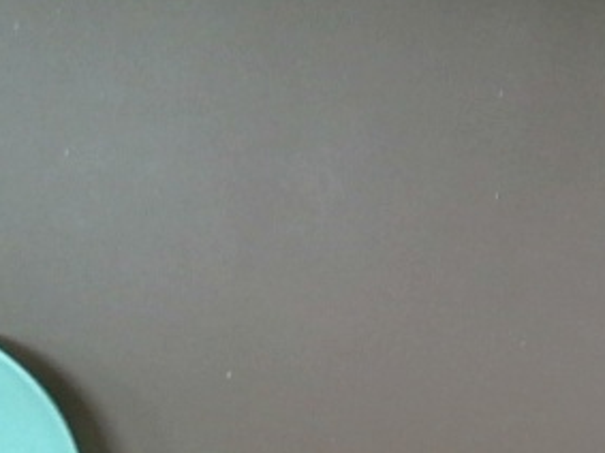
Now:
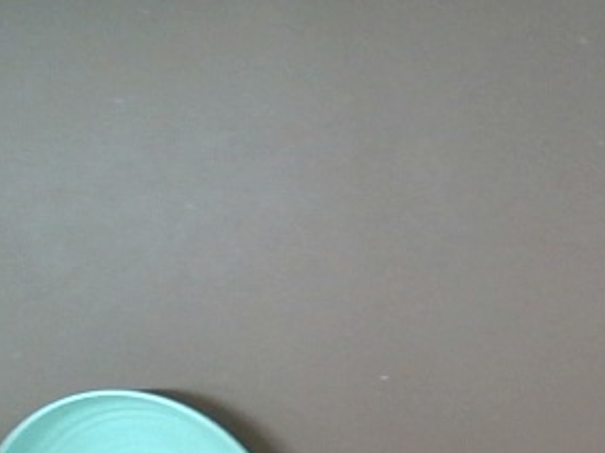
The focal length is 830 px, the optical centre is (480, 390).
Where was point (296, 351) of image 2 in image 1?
[143, 327]
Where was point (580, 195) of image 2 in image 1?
[465, 240]
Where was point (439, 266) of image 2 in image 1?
[310, 275]
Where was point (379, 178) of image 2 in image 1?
[270, 174]
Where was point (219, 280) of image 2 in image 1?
[79, 236]
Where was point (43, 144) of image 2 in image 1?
out of view
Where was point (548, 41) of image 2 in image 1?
[467, 85]
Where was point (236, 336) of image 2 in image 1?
[83, 297]
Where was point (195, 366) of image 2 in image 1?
[32, 317]
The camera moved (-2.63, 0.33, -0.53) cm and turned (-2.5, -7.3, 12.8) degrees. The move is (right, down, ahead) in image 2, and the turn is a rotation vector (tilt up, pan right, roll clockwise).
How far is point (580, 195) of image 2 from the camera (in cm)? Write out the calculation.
Match in image 1: (465, 240)
Lens distortion: small
Corrected for the turn = (465, 240) rotated by (2.5, 7.3, -12.8) degrees = (533, 197)
Parallax in x = 533 - 580 = -47 px
Pixels from centre = 533 - 480 = 53 px
Depth = (focal length * move right - pixels from centre * move ahead) / parallax = (830 * (-2.63) - 53 * (-0.53)) / (-47) = (-2182.9 - (-28.09)) / (-47) = -2154.81 / (-47) = 45.8 cm
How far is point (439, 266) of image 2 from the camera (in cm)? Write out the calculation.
Match in image 1: (310, 275)
Lens distortion: small
Corrected for the turn = (310, 275) rotated by (2.5, 7.3, -12.8) degrees = (392, 269)
Parallax in x = 392 - 439 = -47 px
Pixels from centre = 392 - 480 = -88 px
Depth = (focal length * move right - pixels from centre * move ahead) / parallax = (830 * (-2.63) - (-88) * (-0.53)) / (-47) = (-2182.9 - 46.64) / (-47) = -2229.54 / (-47) = 47.4 cm
